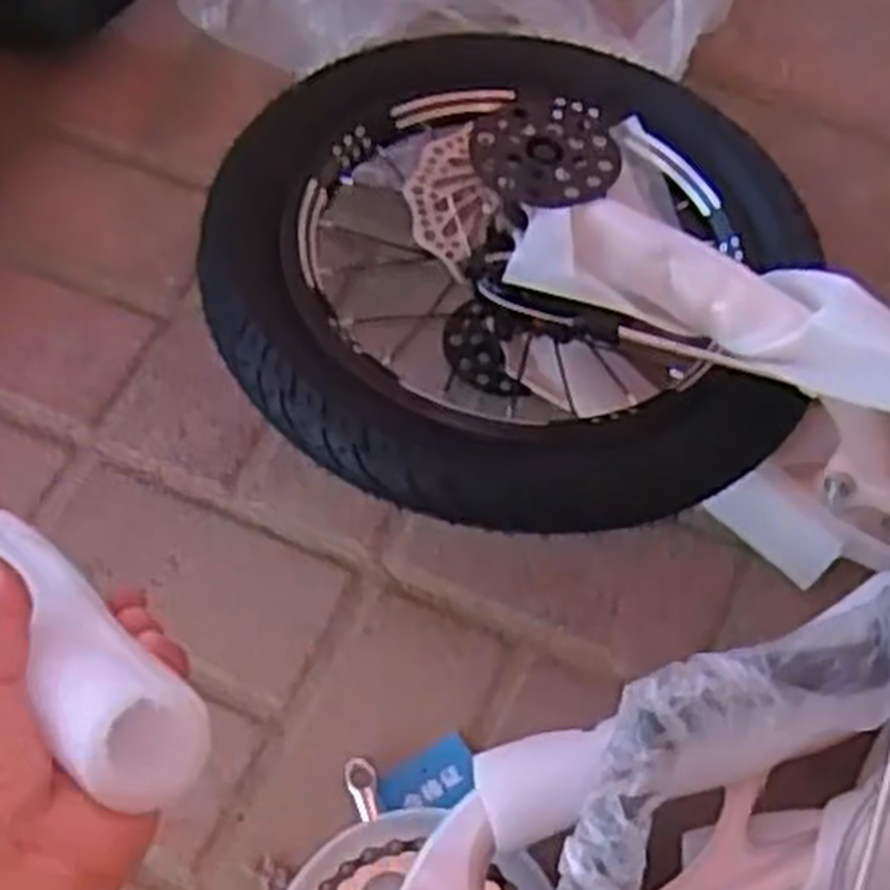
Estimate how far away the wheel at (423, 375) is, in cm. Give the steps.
Edge pixels: (196, 257), (825, 257)
Actual size ≈ 33.7 cm
Apparent size = 825 − 196 = 629 px
Focal length ≈ 1140 px
Distance from the camera = focal length × actual size ÷ apparent size = 1140 × 33.7 ÷ 629 = 61.1 cm
